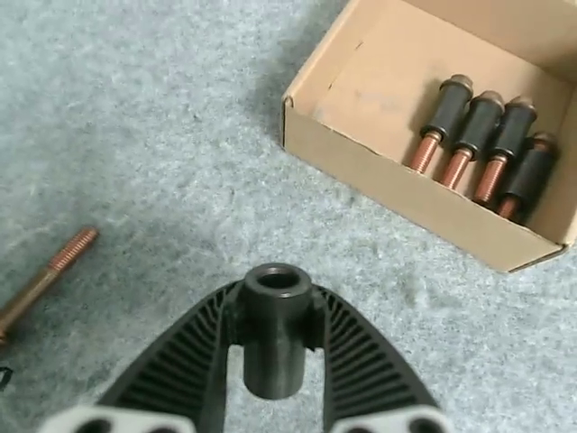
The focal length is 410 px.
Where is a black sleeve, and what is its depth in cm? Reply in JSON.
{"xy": [272, 336], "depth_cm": 11.5}
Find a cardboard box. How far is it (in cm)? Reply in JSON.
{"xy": [397, 191], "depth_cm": 21.4}
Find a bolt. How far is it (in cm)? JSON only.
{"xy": [45, 275], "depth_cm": 20.5}
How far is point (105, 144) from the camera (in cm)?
24.1
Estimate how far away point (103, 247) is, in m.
0.22
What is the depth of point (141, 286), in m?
0.21
